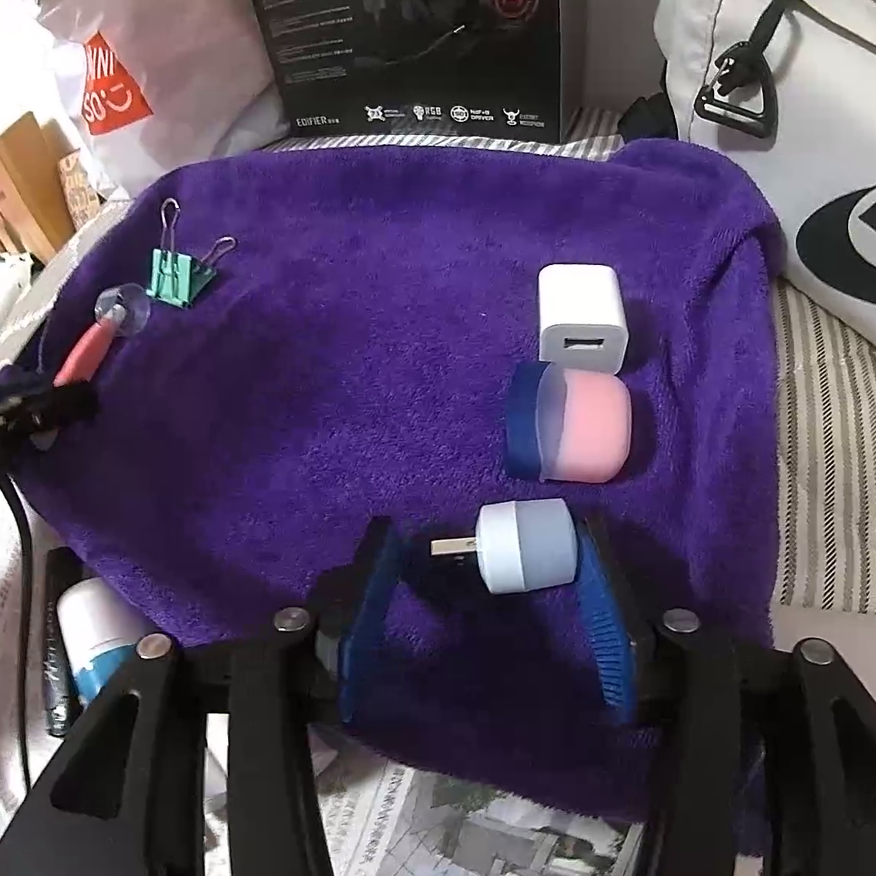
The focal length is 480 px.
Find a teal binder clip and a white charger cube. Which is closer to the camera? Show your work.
Teal binder clip: at (177, 278), depth: about 19.6 cm
White charger cube: at (582, 317), depth: about 13.9 cm
Depths: 13.9 < 19.6
Closer: white charger cube
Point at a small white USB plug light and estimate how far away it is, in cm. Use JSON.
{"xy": [528, 548], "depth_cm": 10.6}
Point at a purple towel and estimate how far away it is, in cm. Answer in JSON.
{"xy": [354, 363], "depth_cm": 17.0}
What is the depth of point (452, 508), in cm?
13.7
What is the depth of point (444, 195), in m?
0.200
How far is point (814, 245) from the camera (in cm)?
14.8
